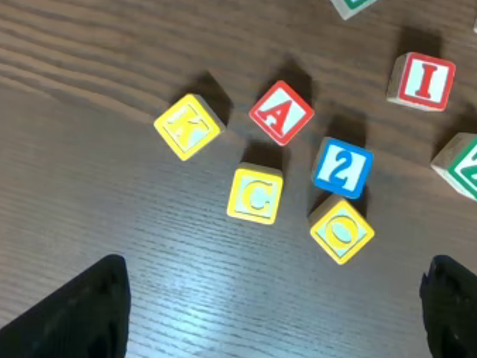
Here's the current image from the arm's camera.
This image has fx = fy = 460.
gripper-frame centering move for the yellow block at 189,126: left: 1.9 inches, then down: 2.1 inches
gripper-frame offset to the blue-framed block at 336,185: right: 1.5 inches, then down: 3.3 inches, then forward: 6.3 inches
